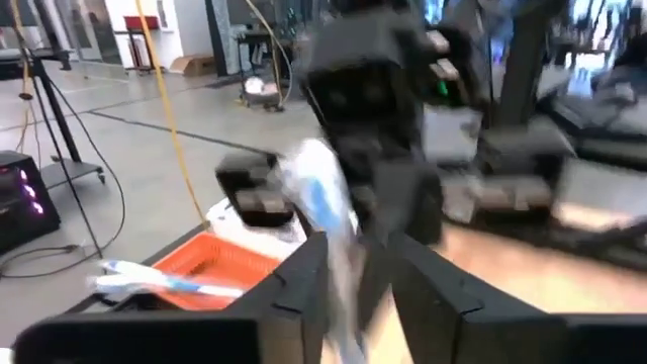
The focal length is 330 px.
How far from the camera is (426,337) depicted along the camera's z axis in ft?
0.247

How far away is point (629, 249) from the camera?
494 millimetres

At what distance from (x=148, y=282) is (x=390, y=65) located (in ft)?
1.152

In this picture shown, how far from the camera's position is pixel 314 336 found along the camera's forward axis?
7.3cm

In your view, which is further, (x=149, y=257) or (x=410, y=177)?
(x=149, y=257)

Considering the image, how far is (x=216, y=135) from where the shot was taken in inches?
142.22

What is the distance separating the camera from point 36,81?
2281 millimetres

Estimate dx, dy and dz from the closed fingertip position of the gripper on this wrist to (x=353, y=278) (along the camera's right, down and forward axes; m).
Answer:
(0.001, 0.018, 0.022)

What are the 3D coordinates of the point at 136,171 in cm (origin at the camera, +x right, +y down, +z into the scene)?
(-161.4, -11.9, 277.6)

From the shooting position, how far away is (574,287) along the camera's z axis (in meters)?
0.451

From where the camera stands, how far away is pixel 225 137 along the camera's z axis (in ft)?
11.738

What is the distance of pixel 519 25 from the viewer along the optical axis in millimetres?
417

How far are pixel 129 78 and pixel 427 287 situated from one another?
6.953 m

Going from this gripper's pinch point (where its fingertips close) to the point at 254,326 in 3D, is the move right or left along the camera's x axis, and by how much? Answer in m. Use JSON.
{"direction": "left", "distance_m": 0.018}

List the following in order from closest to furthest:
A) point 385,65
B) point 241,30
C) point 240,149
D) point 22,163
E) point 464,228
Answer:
point 385,65, point 464,228, point 22,163, point 240,149, point 241,30

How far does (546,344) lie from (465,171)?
0.458 feet

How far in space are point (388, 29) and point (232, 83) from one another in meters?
6.163

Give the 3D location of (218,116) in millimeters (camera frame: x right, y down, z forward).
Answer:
(-1398, -893, 4258)

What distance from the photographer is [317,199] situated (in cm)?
14.7

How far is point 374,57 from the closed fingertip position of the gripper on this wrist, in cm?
8.8

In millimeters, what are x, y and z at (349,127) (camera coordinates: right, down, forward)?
(13, -33, 186)

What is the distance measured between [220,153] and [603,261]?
3087 mm

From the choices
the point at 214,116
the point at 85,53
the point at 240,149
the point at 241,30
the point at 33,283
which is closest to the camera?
the point at 33,283

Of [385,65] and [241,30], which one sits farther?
[241,30]

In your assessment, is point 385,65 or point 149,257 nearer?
point 385,65

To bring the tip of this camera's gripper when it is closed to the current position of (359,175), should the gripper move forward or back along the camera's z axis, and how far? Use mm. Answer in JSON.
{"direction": "forward", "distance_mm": 74}

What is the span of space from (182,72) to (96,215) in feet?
15.742
